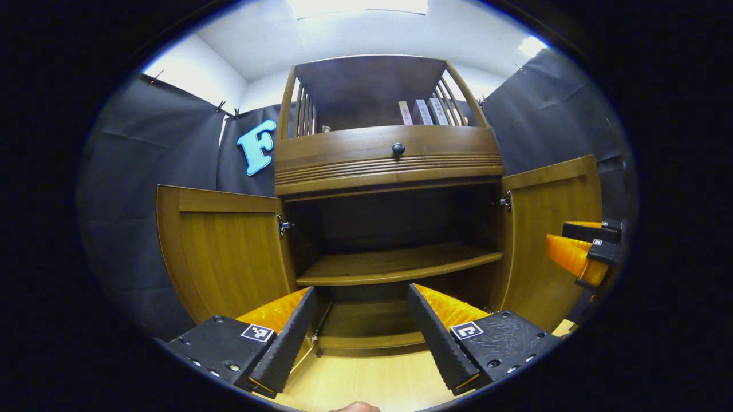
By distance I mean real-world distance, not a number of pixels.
Between the spot at pixel (413, 216) and the spot at pixel (388, 173), the distance is 18.0 inches.
Checking the spot at pixel (424, 261) against the spot at pixel (434, 107), the farther from the camera turns out to be the spot at pixel (434, 107).
The camera sees the spot at pixel (373, 227) at a depth of 30.2 inches.
The spot at pixel (424, 261) and the spot at pixel (434, 107) are 24.8 inches apart.
In this image, the depth of the spot at pixel (413, 216) is roughly 30.1 inches.
The image puts the spot at pixel (370, 272) at a depth of 15.5 inches.
The Euclidean distance from the spot at pixel (262, 176) to the spot at pixel (373, 227) measures 23.5 inches.
The spot at pixel (262, 176) sits 30.6 inches from the camera.
